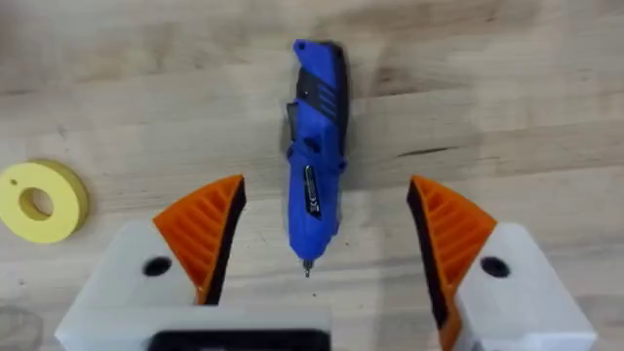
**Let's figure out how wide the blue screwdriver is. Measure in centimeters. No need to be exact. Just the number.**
5

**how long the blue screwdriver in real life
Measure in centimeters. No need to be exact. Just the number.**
19

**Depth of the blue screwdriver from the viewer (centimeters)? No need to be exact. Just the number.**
31

